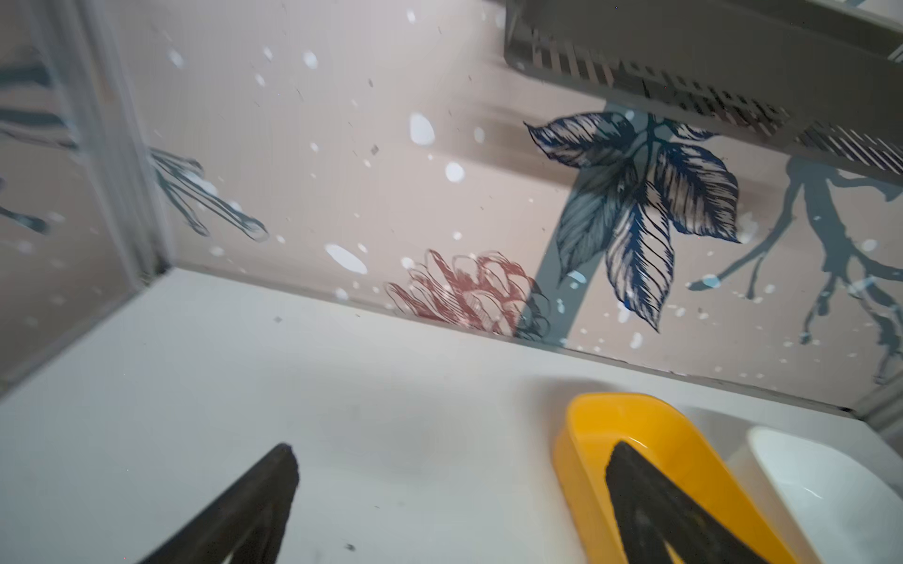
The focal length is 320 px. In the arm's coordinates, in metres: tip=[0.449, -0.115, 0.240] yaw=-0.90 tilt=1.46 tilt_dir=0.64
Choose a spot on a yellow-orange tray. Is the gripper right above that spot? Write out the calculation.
Yellow-orange tray: at (660, 429)
Spot straight below the gripper: below the image
Error right in the image ≈ 0.291 m
Error up in the image ≈ 0.158 m
Image right, in the arm's axes = (cos(yaw), sin(yaw)) = (cos(-0.90), sin(-0.90)) = (0.622, -0.783)
Image up, in the arm's axes = (-sin(yaw), cos(yaw)) = (0.783, 0.622)
Move = error right × image right + error up × image up = 0.291 × (0.622, -0.783) + 0.158 × (0.783, 0.622) = (0.305, -0.130) m
Target = tip + move = (0.449, -0.115) + (0.305, -0.130) = (0.754, -0.245) m
Length of the move = √(0.305² + (-0.130)²) = 0.332 m
Lined up (within 0.02 m)? 0.332 ≥ 0.02, so no
